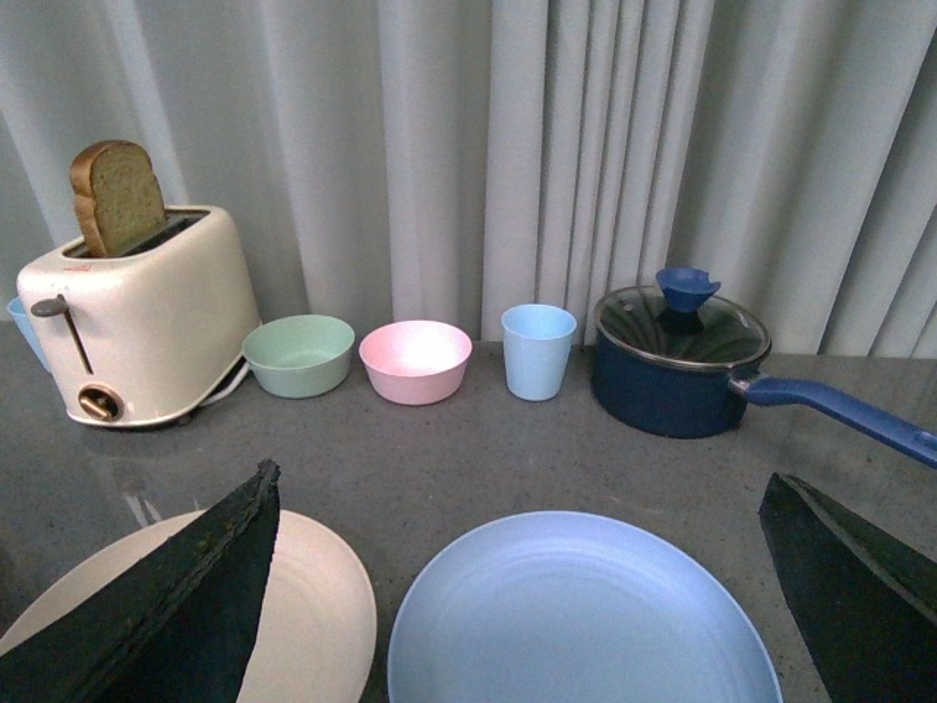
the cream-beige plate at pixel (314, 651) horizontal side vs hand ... left
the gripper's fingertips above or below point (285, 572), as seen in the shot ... above
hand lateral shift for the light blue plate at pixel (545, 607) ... right 4.3 centimeters
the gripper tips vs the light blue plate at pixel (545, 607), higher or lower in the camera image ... higher
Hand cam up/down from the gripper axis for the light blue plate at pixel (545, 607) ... down
